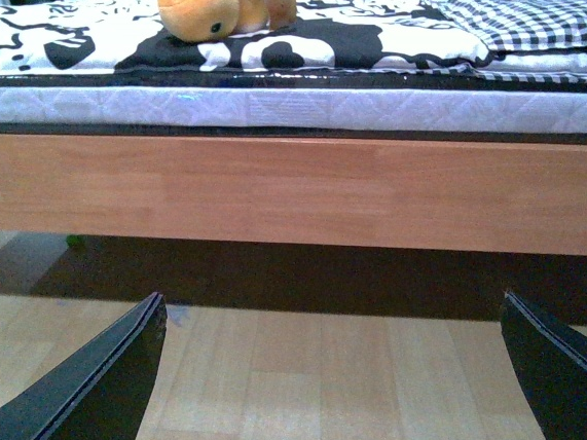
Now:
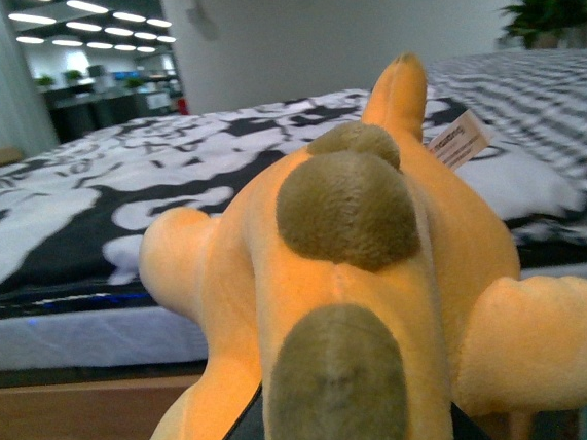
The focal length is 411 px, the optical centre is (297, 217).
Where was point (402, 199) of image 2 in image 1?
moved
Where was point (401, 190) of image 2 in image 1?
moved
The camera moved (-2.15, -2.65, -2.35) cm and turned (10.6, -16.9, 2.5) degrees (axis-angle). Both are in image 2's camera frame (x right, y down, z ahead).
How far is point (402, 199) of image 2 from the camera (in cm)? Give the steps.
Same point in image 1: it moved, so can't triangulate
Estimated depth ≈ 6.9 cm
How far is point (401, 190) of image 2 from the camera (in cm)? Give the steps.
Same point in image 1: it moved, so can't triangulate
Estimated depth ≈ 7.0 cm
